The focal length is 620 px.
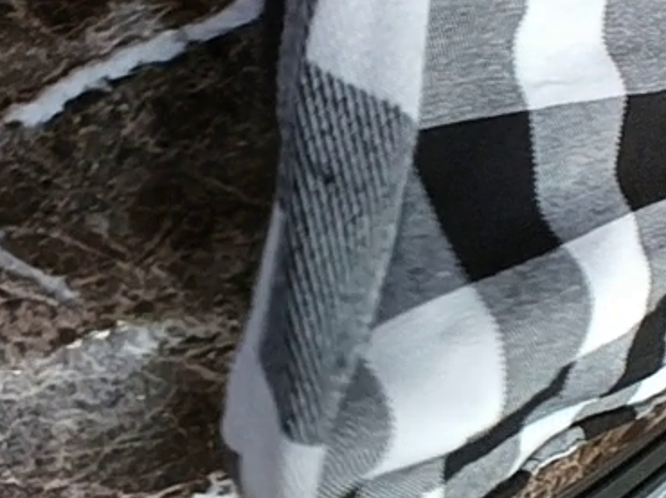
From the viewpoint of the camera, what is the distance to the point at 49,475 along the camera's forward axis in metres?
0.13

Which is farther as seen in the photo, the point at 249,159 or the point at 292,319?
the point at 249,159

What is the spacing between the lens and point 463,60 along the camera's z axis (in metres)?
0.14

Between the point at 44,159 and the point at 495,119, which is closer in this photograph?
the point at 44,159

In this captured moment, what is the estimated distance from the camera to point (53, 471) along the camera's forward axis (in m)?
0.13

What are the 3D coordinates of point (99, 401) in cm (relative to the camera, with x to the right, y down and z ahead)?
(-5.4, 3.6, 13.5)

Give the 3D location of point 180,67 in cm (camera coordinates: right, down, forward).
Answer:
(-3.1, -3.8, 12.2)

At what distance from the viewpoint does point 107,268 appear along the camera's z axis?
0.13m

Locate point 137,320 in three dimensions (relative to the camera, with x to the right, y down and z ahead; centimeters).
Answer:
(-4.4, 1.6, 13.4)

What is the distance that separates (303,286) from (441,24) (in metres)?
0.09

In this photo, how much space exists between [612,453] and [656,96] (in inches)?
6.56

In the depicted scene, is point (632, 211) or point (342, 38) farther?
point (632, 211)

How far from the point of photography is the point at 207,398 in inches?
5.85

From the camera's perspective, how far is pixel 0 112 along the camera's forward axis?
0.351 ft

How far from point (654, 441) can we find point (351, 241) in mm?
279

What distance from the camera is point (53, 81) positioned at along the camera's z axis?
4.34 inches

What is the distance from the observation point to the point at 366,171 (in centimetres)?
7.5

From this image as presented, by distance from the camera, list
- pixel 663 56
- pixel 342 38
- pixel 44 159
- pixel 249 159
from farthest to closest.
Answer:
pixel 663 56 > pixel 249 159 > pixel 44 159 > pixel 342 38

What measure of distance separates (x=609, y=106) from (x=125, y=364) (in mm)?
154

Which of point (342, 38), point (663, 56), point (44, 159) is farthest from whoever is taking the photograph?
point (663, 56)

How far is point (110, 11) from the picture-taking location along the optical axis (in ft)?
0.36
